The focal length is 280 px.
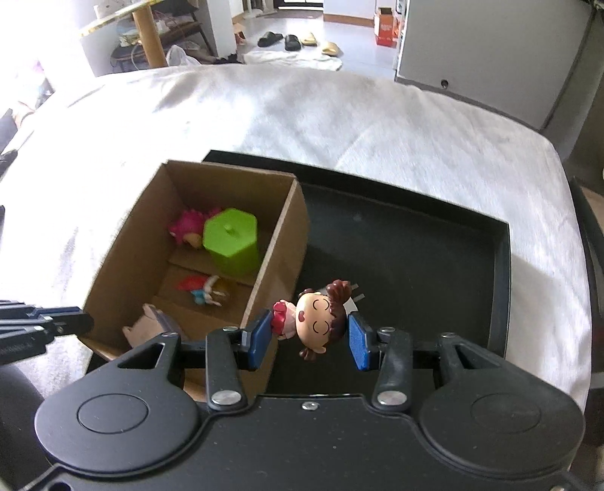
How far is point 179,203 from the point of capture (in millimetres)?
302

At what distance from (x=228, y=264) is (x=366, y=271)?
14.7 centimetres

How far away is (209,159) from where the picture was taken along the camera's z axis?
14.43 inches

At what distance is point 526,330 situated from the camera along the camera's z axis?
25.6cm

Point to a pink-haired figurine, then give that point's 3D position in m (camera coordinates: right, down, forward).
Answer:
(187, 226), at (-0.133, -0.025, 0.287)

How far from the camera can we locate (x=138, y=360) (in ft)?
0.238

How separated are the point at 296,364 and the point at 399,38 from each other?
1839 millimetres

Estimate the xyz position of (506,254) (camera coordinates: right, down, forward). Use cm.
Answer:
(23.6, 0.7, 27.6)

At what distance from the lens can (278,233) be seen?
212 mm

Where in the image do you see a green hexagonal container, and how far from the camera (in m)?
[232, 241], 0.257 m

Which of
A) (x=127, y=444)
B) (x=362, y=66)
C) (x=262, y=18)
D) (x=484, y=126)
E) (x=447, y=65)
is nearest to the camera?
(x=127, y=444)

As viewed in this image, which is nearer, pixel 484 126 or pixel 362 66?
pixel 484 126

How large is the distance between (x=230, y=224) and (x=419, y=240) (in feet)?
0.710

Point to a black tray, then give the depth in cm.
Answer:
(415, 241), 32.0 cm

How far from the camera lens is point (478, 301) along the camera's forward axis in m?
0.281

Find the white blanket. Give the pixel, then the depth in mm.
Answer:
[377,121], 456 mm

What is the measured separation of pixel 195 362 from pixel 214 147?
0.418m

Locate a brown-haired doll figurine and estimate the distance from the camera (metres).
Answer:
[313,317], 0.130 metres

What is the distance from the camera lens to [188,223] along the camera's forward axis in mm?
288

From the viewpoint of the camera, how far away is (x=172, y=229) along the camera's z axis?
11.26 inches

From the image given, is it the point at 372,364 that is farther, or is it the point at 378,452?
the point at 372,364

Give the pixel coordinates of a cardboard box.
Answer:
(279, 241)

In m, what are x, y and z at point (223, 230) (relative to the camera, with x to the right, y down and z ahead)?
(-0.083, -0.017, 0.264)
